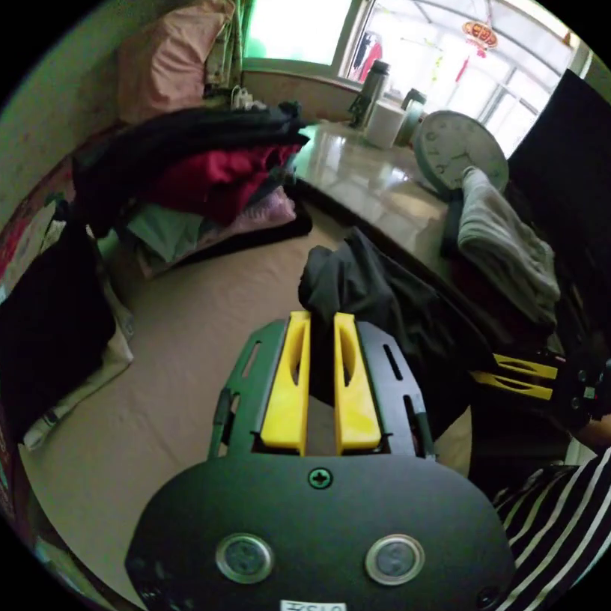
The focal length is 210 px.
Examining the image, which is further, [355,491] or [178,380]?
[178,380]

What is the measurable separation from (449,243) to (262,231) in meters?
0.36

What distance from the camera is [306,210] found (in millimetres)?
446

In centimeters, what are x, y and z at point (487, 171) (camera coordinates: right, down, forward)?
(57.4, -44.9, 43.3)

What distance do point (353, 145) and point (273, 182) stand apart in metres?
0.44

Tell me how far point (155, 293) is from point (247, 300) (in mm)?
179

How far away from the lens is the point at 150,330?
0.997 ft

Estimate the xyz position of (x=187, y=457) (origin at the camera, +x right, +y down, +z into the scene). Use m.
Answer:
(-0.177, 0.216, 0.230)

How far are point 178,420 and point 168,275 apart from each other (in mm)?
255

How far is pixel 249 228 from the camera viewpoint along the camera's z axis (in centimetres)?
38.7

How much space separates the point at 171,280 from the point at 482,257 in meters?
0.57

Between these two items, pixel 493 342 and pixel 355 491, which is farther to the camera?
pixel 493 342

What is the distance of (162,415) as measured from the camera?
0.822 feet

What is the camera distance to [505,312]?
328 millimetres

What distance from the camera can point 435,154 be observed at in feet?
1.59

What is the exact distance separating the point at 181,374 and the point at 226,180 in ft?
0.91

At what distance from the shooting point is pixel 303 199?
0.48 meters

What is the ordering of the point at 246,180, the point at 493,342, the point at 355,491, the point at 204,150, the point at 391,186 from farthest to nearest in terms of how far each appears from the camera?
the point at 391,186 → the point at 493,342 → the point at 246,180 → the point at 204,150 → the point at 355,491

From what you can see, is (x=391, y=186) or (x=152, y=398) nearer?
(x=152, y=398)

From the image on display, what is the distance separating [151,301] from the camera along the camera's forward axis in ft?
1.07

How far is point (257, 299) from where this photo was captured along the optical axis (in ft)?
1.17

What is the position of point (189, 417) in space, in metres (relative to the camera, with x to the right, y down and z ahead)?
(-0.175, 0.161, 0.257)

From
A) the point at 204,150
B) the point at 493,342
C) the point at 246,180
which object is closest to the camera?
the point at 204,150
